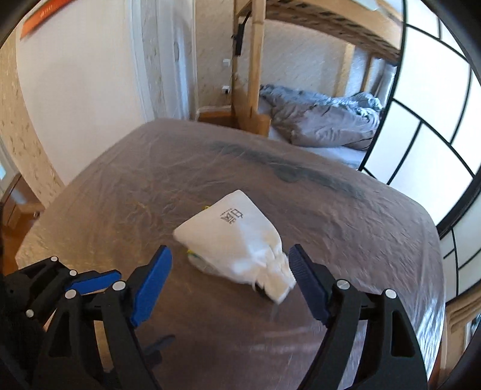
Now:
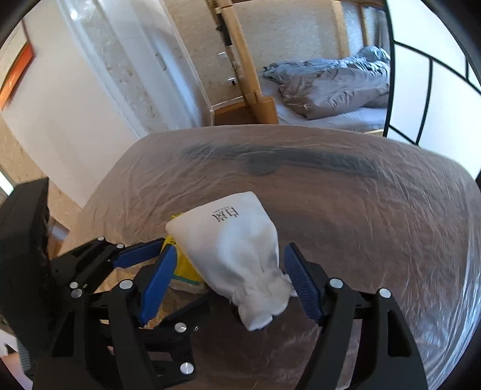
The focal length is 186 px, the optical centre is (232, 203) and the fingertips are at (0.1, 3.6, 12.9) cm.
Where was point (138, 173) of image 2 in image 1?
[162, 150]
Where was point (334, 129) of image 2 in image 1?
[333, 161]
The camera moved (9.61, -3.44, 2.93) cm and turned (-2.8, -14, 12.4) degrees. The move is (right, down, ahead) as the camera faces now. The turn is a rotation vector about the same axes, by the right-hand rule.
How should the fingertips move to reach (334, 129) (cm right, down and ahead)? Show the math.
Match in image 1: (333, 161)
Lens distortion: too large to triangulate
Depth ≈ 20.4 cm
Right of the camera ≈ 13.4 cm
Down from the camera ≈ -9.7 cm
Offset = (right, down, depth) − fingertips = (13.4, -9.7, 20.4) − (0.1, 3.6, 12.9) = (13.3, -13.3, 7.5) cm
Is that point where the fingertips would close? no
